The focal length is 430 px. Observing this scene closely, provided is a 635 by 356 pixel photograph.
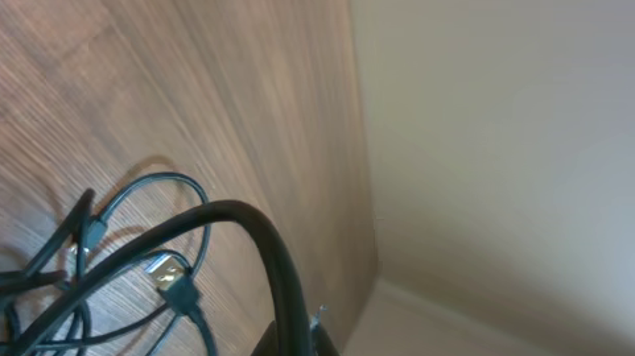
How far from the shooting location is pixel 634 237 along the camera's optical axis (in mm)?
589

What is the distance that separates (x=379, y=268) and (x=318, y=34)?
0.722 metres

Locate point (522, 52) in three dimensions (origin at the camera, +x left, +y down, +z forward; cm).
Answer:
(-21.5, -13.2, 46.1)

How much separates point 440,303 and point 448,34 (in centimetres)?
74.2

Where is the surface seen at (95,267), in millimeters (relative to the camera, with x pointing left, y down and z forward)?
(141, 57, 263)

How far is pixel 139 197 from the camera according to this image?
310 mm

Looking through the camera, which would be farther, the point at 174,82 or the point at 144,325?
the point at 144,325

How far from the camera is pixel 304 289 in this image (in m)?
0.663

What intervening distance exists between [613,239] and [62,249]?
26.53 inches

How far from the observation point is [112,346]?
328 millimetres

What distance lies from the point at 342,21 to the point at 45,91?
362mm

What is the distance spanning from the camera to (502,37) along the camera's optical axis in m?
0.459

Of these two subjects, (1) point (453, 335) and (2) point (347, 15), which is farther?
(1) point (453, 335)

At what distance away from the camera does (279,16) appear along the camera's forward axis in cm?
39.8

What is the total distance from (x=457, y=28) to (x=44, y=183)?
16.62 inches

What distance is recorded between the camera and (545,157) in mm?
555

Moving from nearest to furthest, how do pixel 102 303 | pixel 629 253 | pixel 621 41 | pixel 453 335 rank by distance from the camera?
pixel 102 303 → pixel 621 41 → pixel 629 253 → pixel 453 335

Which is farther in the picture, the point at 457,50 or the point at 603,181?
the point at 603,181

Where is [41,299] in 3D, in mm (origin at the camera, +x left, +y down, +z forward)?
(175, 77, 260)

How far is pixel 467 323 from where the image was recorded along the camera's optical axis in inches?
40.04

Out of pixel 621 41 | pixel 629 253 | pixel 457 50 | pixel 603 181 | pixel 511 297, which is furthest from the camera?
pixel 511 297

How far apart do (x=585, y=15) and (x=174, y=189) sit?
1.308 feet

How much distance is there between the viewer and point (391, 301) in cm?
108.6
